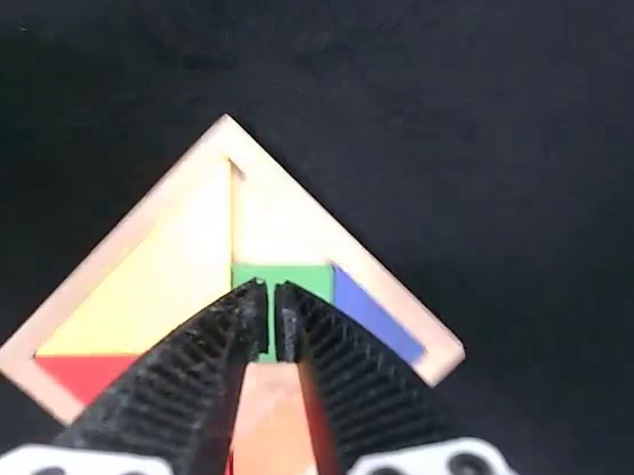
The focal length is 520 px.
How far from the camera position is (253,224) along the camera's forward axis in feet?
0.613

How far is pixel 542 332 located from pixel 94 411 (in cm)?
16.9

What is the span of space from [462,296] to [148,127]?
13.0 cm

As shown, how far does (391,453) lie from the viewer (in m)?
0.079

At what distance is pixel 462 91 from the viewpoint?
0.616ft

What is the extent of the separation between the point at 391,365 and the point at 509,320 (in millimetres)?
118

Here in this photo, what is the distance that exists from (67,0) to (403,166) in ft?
0.423

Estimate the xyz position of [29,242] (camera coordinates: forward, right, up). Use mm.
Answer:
(182, -101, -2)

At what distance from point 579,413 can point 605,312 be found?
0.134ft

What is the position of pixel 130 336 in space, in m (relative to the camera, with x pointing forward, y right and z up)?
(0.185, -0.066, -0.035)

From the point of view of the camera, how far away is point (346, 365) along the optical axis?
9.9cm

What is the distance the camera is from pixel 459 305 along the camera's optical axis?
0.651 feet

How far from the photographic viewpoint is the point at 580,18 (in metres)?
0.188

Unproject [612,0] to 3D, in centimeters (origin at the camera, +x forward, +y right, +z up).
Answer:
(18.8, 10.6, 8.5)

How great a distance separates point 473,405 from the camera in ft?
0.668

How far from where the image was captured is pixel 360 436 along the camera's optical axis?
8.3cm

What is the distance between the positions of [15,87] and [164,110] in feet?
0.165

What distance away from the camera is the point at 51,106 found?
177mm
